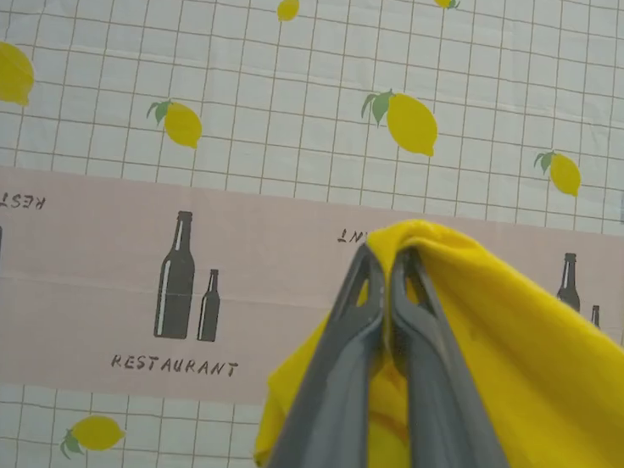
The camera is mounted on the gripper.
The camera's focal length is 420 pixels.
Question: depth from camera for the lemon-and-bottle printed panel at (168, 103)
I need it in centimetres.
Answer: It's roughly 55.2 centimetres from the lens.

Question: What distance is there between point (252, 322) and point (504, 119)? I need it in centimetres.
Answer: It's about 42.9 centimetres.

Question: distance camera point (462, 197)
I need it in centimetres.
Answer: About 52.8 centimetres.

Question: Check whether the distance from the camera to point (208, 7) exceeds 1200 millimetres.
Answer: no

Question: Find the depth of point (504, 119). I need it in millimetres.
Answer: Around 531 millimetres.

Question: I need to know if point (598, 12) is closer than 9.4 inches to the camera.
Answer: no

